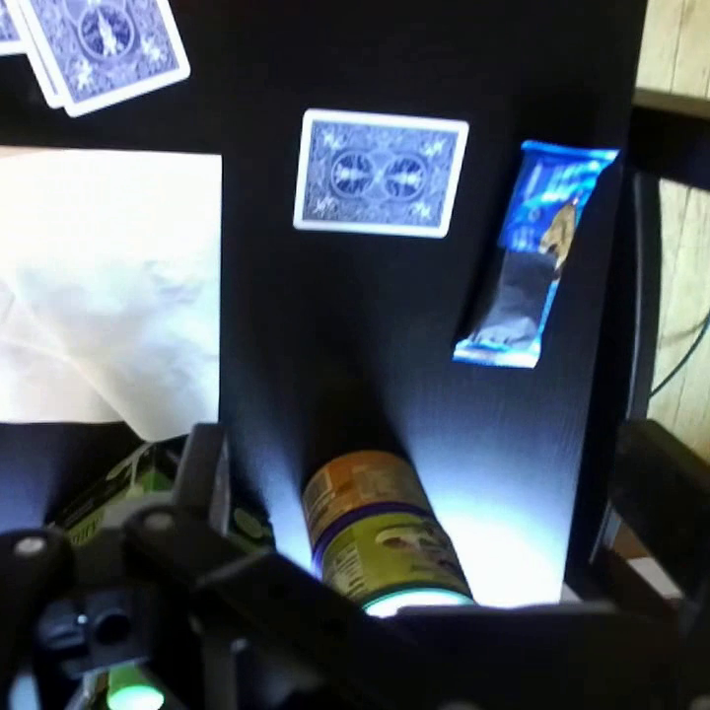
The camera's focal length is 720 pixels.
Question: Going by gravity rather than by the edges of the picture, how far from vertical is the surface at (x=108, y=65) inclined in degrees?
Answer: Around 82°

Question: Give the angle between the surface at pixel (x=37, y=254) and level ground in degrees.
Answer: Around 4°

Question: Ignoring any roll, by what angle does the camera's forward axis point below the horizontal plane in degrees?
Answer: Around 59°

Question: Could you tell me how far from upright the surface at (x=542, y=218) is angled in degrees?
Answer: Around 84°

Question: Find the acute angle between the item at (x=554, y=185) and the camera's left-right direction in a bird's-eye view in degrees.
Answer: Around 78°

